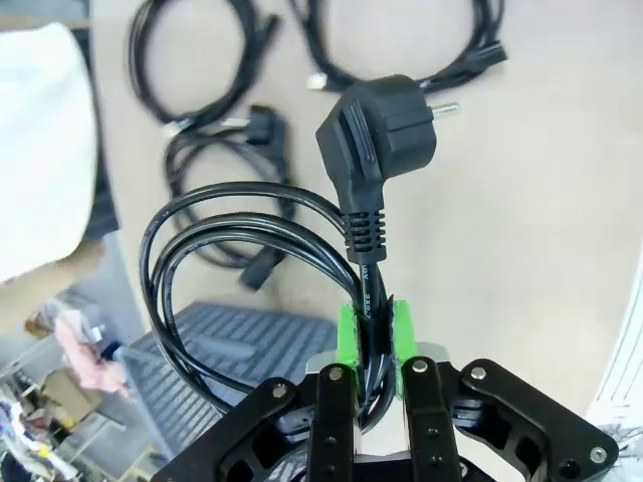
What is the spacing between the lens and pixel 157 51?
324mm

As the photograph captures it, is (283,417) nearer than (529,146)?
Yes

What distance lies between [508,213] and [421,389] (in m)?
0.240

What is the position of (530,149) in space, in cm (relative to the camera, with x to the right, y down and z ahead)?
(17.0, -8.0, 25.7)

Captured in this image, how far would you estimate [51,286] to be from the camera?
47.7 centimetres

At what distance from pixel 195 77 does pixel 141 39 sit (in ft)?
0.277

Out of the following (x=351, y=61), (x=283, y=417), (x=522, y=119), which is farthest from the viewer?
(x=351, y=61)

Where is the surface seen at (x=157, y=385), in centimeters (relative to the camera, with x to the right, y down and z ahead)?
(-20.0, 16.8, 38.9)

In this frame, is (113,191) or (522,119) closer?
(522,119)

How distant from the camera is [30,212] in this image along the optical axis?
34.3 cm

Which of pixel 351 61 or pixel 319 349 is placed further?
pixel 319 349

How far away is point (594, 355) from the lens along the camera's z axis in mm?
298

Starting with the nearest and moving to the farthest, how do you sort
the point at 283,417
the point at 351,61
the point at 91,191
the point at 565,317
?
the point at 283,417 < the point at 351,61 < the point at 565,317 < the point at 91,191

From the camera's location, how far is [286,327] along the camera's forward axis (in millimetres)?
371

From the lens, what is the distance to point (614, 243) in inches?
10.10

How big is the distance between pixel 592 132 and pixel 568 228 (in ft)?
0.287

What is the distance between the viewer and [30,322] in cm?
212.6

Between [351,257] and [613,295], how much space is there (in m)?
0.305

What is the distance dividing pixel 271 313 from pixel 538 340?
28.7 cm

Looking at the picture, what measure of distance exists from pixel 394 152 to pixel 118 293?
2296mm

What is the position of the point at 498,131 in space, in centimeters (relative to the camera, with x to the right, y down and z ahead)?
(14.2, -9.3, 26.1)

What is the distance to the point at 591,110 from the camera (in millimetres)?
226

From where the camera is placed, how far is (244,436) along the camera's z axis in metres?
0.085
